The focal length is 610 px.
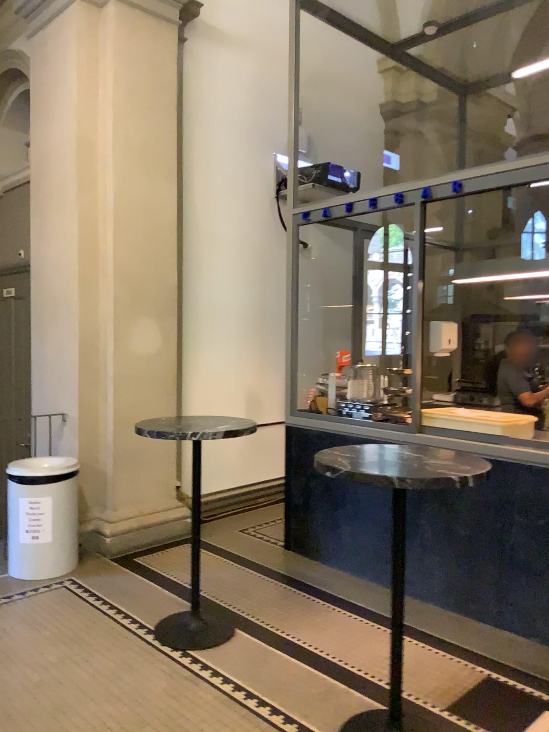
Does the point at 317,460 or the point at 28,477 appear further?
the point at 28,477

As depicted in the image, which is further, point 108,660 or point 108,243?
point 108,243

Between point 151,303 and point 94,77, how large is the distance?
1.69 m

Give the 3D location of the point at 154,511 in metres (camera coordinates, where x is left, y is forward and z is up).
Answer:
(0.91, 4.64, -1.18)

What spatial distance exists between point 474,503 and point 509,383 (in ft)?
4.60

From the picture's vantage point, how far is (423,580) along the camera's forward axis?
3.63m

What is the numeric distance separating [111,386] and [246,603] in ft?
5.93

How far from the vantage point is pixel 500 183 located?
10.8 feet

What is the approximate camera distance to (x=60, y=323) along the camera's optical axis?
4.53 metres

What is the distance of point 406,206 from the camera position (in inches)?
148

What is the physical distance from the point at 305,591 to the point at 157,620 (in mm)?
922

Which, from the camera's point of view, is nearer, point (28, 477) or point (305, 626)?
point (305, 626)

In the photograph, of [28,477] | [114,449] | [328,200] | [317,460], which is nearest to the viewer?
[317,460]

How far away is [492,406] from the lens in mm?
4281

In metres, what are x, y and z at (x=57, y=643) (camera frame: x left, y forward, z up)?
(1.10, 3.09, -1.45)

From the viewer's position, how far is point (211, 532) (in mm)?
4793

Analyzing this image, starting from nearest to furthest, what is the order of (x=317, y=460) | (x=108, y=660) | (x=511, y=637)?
(x=317, y=460) → (x=108, y=660) → (x=511, y=637)

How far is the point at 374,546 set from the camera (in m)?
3.91

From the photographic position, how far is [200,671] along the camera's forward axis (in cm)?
284

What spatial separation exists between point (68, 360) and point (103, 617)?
1898mm

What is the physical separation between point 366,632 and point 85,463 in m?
2.35

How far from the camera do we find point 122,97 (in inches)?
176

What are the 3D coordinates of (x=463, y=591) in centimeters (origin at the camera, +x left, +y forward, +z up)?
(-108, 347, -134)
